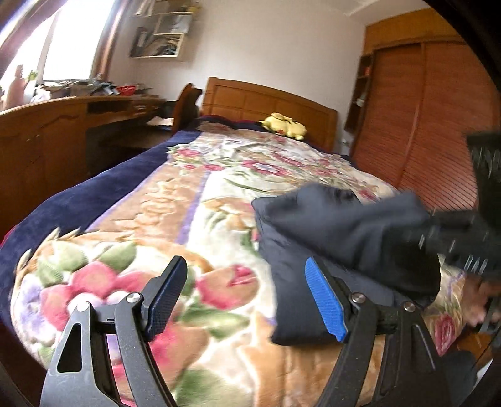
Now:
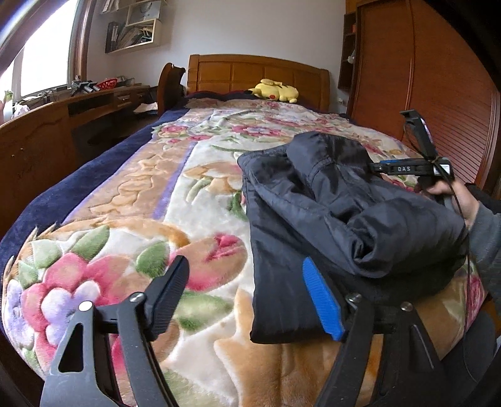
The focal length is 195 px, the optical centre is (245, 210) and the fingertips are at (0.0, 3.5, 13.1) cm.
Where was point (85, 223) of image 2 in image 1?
[111, 235]
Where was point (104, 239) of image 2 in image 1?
[132, 254]
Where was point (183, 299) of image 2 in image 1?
[210, 314]
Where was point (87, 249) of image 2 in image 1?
[116, 261]
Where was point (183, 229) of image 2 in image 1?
[205, 257]
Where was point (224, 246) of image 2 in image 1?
[241, 275]
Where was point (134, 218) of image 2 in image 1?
[159, 240]
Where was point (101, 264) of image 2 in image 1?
[133, 277]
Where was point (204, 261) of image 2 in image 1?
[226, 286]
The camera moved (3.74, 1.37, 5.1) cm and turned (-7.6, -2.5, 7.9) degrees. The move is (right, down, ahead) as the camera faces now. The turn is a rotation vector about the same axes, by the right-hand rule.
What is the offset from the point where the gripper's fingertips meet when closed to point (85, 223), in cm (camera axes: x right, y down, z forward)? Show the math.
Match in image 1: (111, 235)
Lens distortion: too large to triangulate
Depth by eye ≈ 20.2 cm
Right of the camera ≈ -22.4 cm
Down from the camera ≈ 1.8 cm
From the fingertips = (right, down, depth) - fingertips = (-22.4, 1.8, 20.2) - (0.0, 3.5, 13.1) = (-22.4, -1.7, 7.1) cm
Between the fingers? no
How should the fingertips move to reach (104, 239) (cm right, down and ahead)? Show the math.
Match in image 1: (132, 254)
Lens distortion: too large to triangulate
Depth by eye ≈ 18.8 cm
Right of the camera ≈ -17.2 cm
Down from the camera ≈ 3.5 cm
From the fingertips = (right, down, depth) - fingertips = (-17.2, 3.5, 18.8) - (0.0, 3.5, 13.1) = (-17.2, 0.0, 5.7) cm
Between the fingers? no
